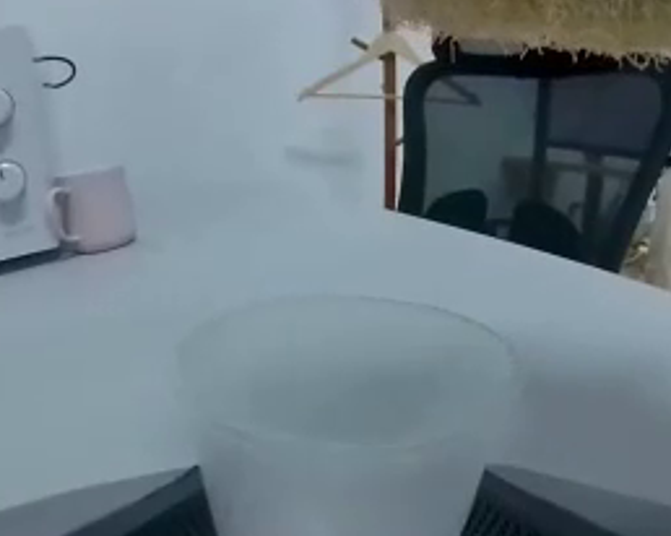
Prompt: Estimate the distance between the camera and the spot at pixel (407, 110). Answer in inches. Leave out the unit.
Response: 31.3

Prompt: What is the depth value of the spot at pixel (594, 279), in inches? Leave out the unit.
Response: 11.4

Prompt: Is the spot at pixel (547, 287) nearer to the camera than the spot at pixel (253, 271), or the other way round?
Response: spot at pixel (547, 287)

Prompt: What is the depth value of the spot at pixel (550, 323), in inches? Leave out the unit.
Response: 9.1

